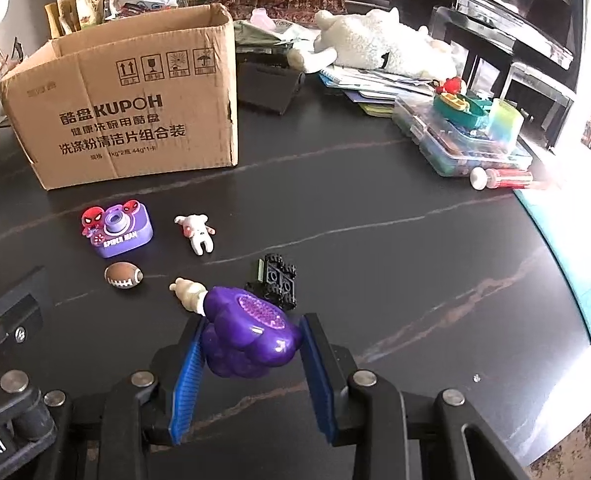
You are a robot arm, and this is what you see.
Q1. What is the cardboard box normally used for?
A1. Storing or shipping goods

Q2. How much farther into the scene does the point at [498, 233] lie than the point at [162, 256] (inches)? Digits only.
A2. 2.2

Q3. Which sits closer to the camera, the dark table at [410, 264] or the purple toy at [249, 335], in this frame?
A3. purple toy

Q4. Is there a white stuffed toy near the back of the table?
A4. Yes, there is.

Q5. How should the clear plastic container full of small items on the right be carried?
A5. Keep it level, supporting the bottom

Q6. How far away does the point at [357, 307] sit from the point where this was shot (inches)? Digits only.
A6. 8.6

